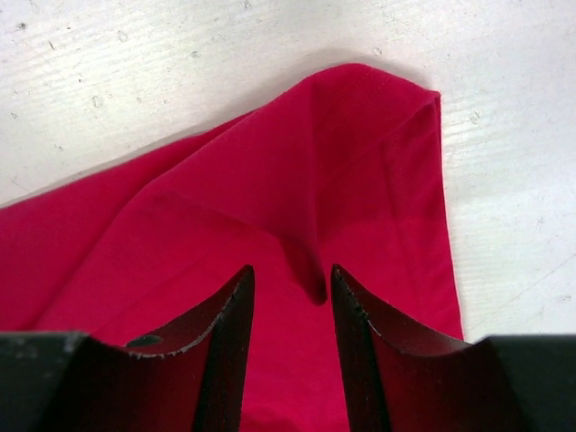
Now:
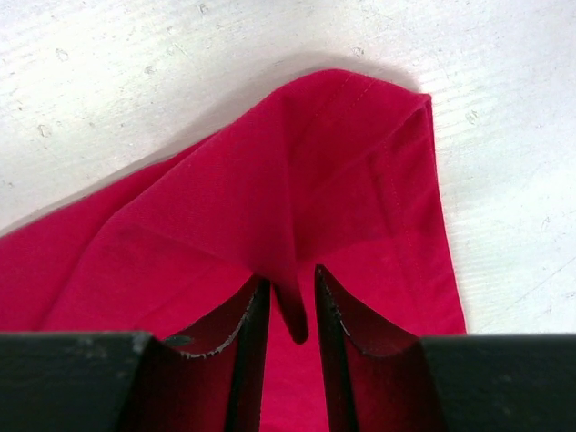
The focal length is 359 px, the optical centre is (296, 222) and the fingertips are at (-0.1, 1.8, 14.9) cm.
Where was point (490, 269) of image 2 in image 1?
[486, 265]
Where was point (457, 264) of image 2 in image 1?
[455, 258]
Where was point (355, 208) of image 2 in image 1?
[364, 194]
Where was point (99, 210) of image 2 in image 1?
[134, 176]
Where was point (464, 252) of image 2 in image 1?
[462, 247]
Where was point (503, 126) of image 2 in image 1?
[502, 128]
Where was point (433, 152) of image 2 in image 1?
[439, 146]
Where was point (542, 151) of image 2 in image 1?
[538, 154]
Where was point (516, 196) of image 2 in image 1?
[512, 195]
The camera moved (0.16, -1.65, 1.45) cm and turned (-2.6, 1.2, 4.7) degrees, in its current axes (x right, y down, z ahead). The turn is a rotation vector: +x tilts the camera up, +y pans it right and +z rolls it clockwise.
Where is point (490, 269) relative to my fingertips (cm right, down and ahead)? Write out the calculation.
Same point in image 1: (486, 265)
Lens distortion: small
With the camera's turn undone = (486, 265) rotated by (2.6, -1.2, -4.7) degrees = (478, 233)
Shift in y = 233 - 269 = -36 px
Pixels from centre = 233 - 222 = 11 px
Depth = (focal length × move down - pixels from centre × move ahead) / shift = (359 × (-1.65) - 11 × 1.45) / (-36) = (-592.35 - 15.95) / (-36) = -608.3 / (-36) = 16.9 cm
Right of the camera = (x - centre x) × depth / focal length = (490 - 296) × 16.9 / 359 = 9.1 cm
Down from the camera = (y - centre y) × depth / focal length = (269 - 222) × 16.9 / 359 = 2.2 cm
Offset = (right, down, depth) - fingertips = (9.1, 2.2, 16.9) - (-0.1, 1.8, 14.9) = (9.2, 0.4, 2.0) cm
Between the fingers? no
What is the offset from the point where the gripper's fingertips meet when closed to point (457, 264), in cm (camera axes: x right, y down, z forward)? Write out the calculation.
Same point in image 1: (455, 258)
Lens distortion: small
With the camera's turn undone = (455, 258) rotated by (2.6, -1.2, -4.7) degrees = (447, 229)
Shift in y = 229 - 264 = -35 px
Pixels from centre = 229 - 222 = 7 px
Depth = (focal length × move down - pixels from centre × move ahead) / shift = (359 × (-1.65) - 7 × 1.45) / (-35) = (-592.35 - 10.15) / (-35) = -602.5 / (-35) = 17.2 cm
Right of the camera = (x - centre x) × depth / focal length = (457 - 296) × 17.2 / 359 = 7.7 cm
Down from the camera = (y - centre y) × depth / focal length = (264 - 222) × 17.2 / 359 = 2.0 cm
Offset = (right, down, depth) - fingertips = (7.7, 2.0, 17.2) - (-0.1, 1.8, 14.9) = (7.8, 0.2, 2.3) cm
Between the fingers? no
